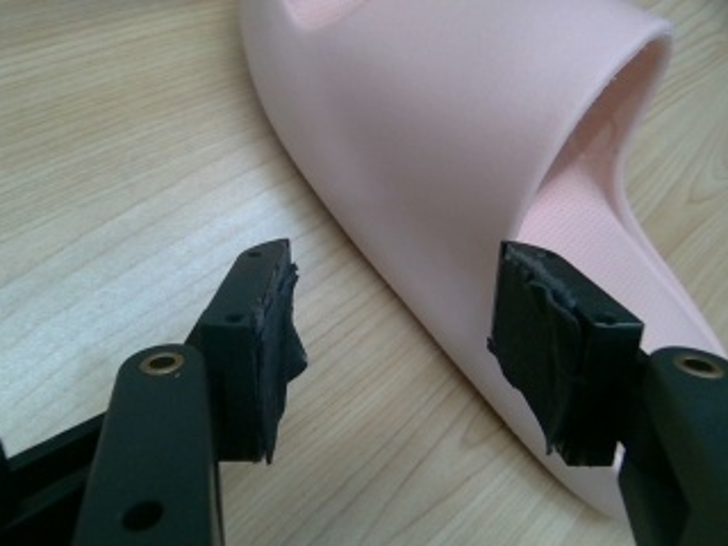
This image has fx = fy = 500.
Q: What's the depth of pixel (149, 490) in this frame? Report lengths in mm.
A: 50 mm.
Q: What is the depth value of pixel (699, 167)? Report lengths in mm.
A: 271 mm.
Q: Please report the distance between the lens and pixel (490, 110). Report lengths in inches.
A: 5.1 in.
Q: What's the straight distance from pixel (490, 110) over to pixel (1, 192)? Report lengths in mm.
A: 139 mm.
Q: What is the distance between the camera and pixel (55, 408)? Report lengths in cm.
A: 12.6 cm.
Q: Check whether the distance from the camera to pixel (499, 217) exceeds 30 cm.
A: No.
